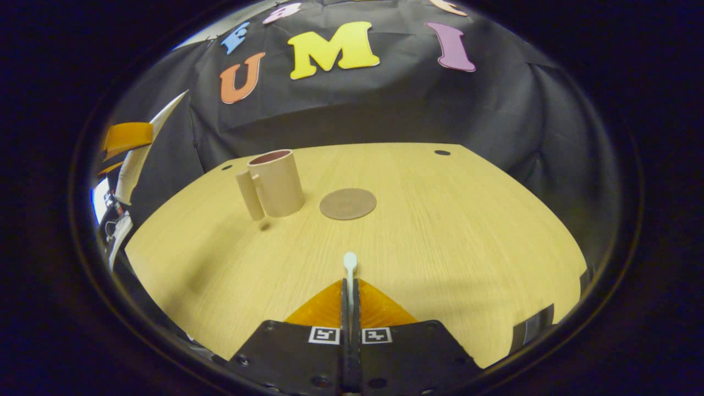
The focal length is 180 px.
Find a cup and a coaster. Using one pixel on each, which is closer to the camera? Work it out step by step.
Cup: pixel (278, 184), depth ≈ 21.8 cm
Coaster: pixel (347, 203), depth ≈ 25.8 cm
Comparison: 21.8 < 25.8
Closer: cup
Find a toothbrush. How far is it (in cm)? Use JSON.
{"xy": [350, 280], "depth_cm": 13.1}
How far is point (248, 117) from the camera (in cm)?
58.9
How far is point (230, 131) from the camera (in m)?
0.637
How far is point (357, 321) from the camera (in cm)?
7.9
